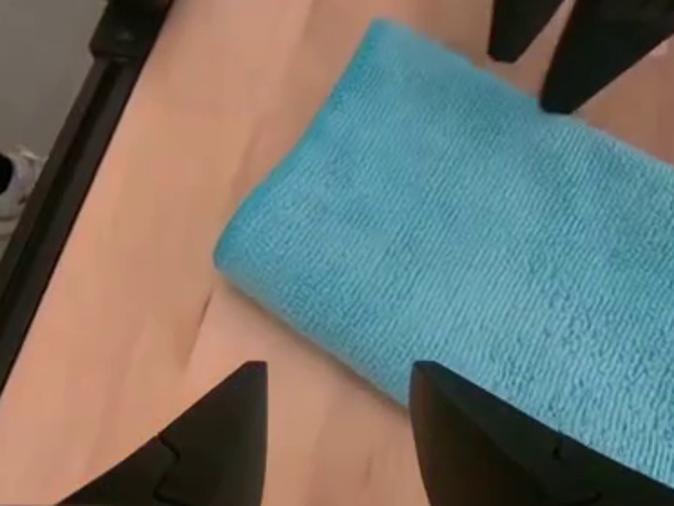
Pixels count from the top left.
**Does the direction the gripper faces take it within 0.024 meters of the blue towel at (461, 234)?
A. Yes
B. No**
B

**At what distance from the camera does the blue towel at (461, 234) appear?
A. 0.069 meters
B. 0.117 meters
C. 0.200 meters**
C

